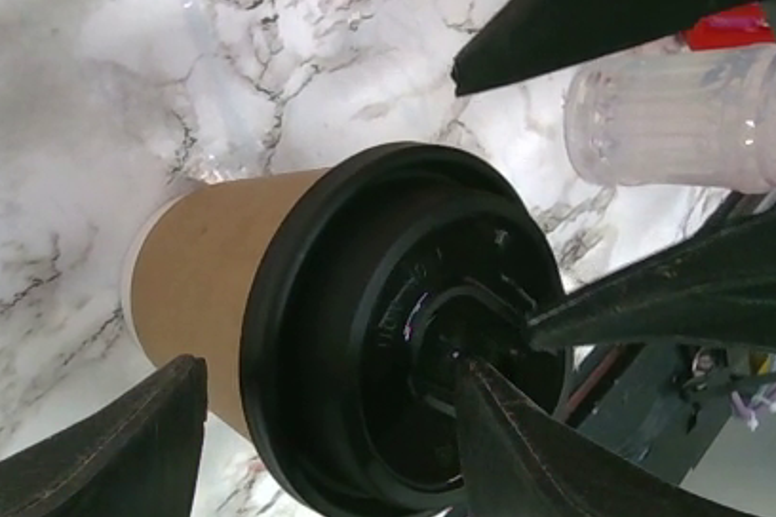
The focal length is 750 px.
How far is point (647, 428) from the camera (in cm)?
47.0
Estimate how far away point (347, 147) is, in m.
0.275
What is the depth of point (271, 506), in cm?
27.3
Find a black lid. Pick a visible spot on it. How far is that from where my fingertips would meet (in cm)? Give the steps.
Where the fingertips would meet: pixel (328, 373), depth ~ 14.9 cm
Black lid: pixel (413, 261), depth ~ 14.7 cm
Forward = object depth - fingertip depth = 14.7 - 14.9 = -0.2 cm
Right of the fingertips ~ 1.7 cm
Down from the fingertips ~ -2.2 cm
Total distance = sqrt(forward**2 + right**2 + down**2) = sqrt((-0.2)**2 + 1.7**2 + (-2.2)**2) = 2.8 cm
